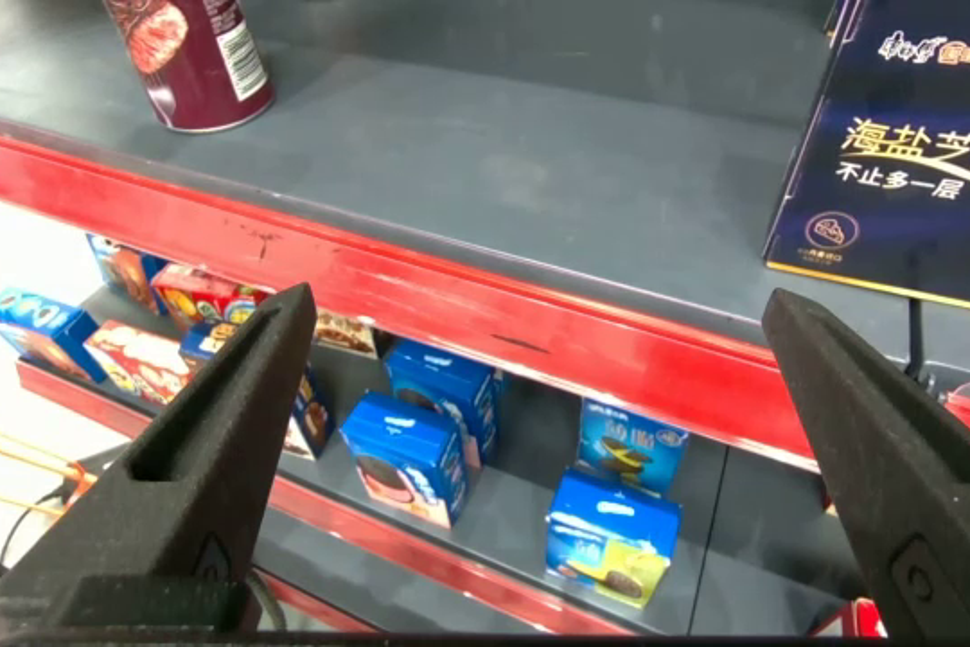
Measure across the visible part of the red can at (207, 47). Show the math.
Real size ≈ 6.1 cm
Opposite edges: (138, 76), (248, 31)
Apparent size = sqrt((248 - 138)^2 + (76 - 31)^2) = 119 px
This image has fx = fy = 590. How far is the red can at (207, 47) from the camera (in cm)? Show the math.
Depth = focal length * real size / apparent size = 590 * 6.1 / 119 = 30.2 cm
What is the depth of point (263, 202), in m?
0.29
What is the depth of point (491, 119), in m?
0.32
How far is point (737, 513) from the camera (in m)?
0.59
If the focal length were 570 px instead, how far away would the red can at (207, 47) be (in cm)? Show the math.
Depth = focal length * real size / apparent size = 570 * 6.1 / 119 = 29.2 cm
